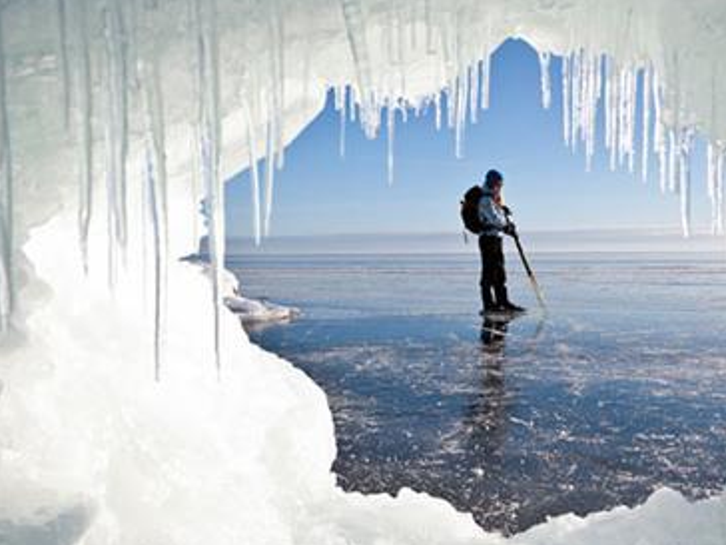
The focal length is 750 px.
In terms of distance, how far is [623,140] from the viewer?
385 cm

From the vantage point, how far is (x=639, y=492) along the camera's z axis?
459cm

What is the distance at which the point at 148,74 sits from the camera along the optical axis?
2.92 meters

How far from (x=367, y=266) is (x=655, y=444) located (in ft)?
121

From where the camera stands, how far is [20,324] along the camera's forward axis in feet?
10.6

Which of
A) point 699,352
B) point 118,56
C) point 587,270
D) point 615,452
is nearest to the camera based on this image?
point 118,56

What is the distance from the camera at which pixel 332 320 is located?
14.6 metres

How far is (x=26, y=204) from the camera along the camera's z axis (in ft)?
10.5

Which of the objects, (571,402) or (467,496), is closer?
(467,496)

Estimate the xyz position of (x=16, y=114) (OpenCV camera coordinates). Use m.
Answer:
(-1.26, -0.57, 2.90)

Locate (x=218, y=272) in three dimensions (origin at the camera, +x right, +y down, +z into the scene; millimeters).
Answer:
(-597, 2, 3190)

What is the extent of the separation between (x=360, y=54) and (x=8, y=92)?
1.34 m

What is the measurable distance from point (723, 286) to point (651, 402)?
1658 cm

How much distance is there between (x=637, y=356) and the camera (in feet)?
31.2

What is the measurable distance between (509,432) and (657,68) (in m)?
3.48

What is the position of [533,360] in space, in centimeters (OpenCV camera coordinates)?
(219, 113, 940)

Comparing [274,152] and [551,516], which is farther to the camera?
[551,516]

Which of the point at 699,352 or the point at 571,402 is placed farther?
the point at 699,352

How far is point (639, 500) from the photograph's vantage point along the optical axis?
14.6 feet

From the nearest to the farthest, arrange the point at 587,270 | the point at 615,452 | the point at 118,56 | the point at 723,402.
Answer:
the point at 118,56, the point at 615,452, the point at 723,402, the point at 587,270

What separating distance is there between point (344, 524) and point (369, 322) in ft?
31.9

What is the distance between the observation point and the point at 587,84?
12.5 feet

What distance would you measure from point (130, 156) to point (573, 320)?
11097mm
